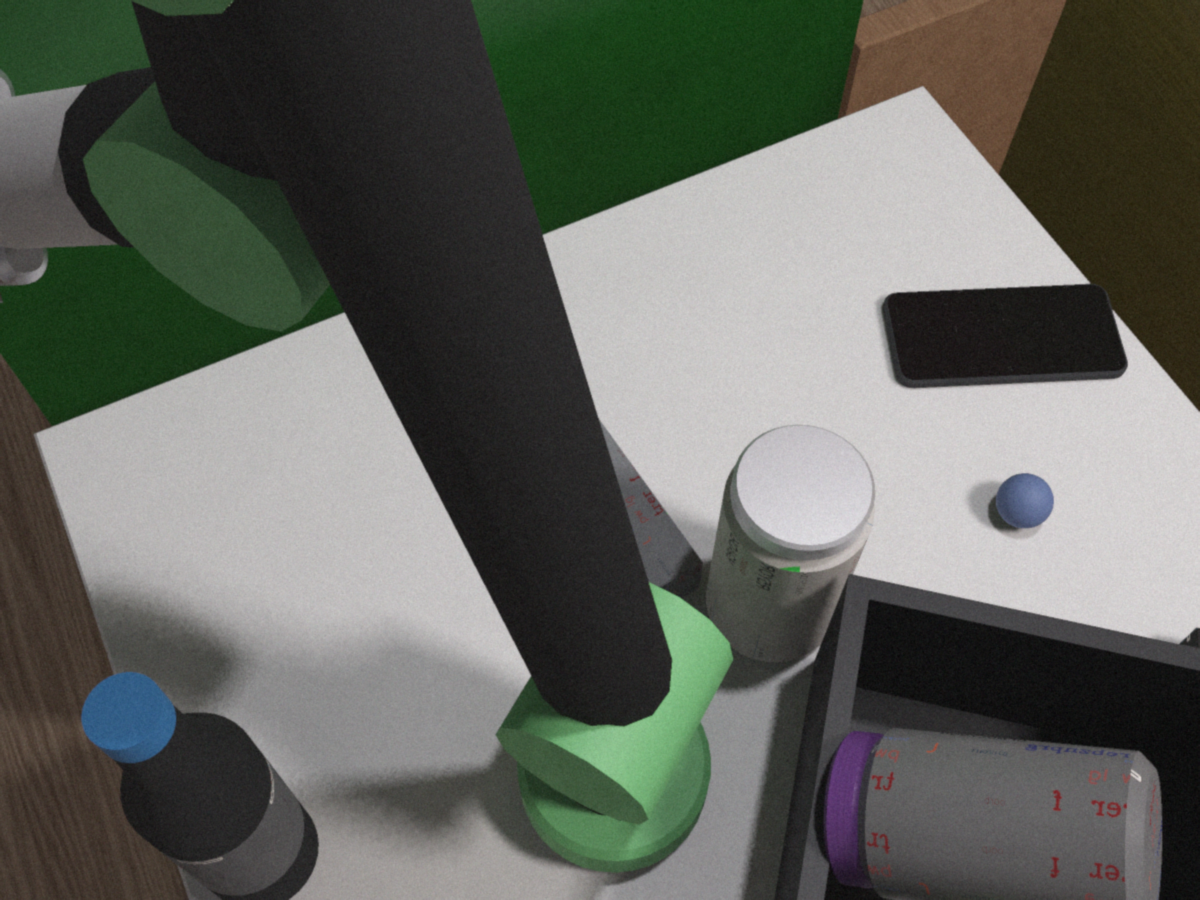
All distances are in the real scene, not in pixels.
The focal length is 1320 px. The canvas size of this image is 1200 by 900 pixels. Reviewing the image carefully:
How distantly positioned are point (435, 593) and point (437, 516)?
50 millimetres

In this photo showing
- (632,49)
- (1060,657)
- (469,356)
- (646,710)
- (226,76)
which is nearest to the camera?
(226,76)

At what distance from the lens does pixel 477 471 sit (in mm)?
395

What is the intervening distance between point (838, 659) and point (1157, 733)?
0.657 ft

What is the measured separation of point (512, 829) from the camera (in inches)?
27.44

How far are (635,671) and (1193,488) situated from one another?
44.6cm

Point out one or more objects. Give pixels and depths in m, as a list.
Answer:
- bottle (202, 792): 0.540 m
- ball (1025, 500): 0.759 m

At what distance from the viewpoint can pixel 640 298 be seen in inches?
34.15

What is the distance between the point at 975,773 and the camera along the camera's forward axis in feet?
1.784

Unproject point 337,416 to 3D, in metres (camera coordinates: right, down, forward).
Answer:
(-0.164, -0.021, 0.823)

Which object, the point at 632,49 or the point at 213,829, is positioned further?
the point at 632,49

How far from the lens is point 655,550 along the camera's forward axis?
2.414 ft

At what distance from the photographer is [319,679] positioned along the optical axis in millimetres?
738

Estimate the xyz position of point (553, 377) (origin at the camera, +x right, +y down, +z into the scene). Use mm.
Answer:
(-13, -21, 380)

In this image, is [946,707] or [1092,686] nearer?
[1092,686]

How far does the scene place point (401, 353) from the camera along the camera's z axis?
1.159 feet

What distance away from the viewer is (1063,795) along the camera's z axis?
0.523 metres

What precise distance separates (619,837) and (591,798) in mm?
82
